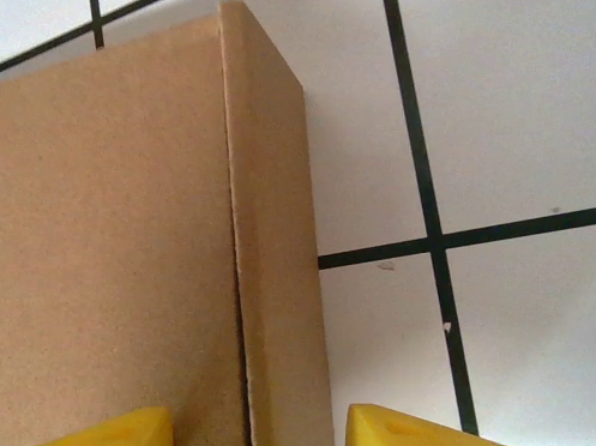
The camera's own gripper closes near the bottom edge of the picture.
Prompt: How far forward until the jaws are level with the cardboard at (x=62, y=214)? A rough figure will do. Don't use digits.
Response: three centimetres

Prompt: How far is the cardboard at (x=62, y=214) laterally from where the fingertips are? A rough figure will do. Don't use digits.
Response: left: four centimetres

